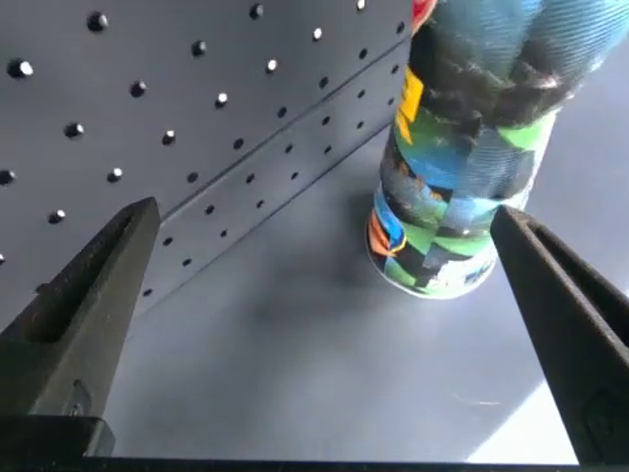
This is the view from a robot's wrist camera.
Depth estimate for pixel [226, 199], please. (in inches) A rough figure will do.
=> 8 inches.
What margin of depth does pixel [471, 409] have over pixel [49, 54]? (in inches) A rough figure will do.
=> 3 inches.
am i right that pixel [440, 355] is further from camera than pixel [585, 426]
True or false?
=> True.
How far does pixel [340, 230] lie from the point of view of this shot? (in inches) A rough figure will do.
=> 9 inches.
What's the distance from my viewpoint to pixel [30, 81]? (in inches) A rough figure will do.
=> 5 inches.
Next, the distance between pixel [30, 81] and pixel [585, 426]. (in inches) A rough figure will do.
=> 6 inches.
